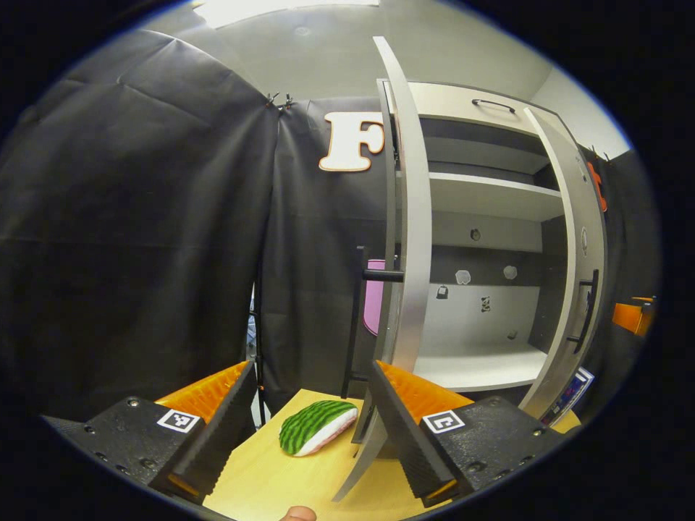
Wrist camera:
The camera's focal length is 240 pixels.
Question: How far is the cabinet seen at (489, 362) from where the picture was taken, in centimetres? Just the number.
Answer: 48.1

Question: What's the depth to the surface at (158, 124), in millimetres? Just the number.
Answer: 264

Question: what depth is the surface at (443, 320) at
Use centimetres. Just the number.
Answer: 63.3

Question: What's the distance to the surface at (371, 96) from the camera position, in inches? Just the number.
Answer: 29.0

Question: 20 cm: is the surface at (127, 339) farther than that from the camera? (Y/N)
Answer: Y

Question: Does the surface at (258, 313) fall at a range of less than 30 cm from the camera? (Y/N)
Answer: N

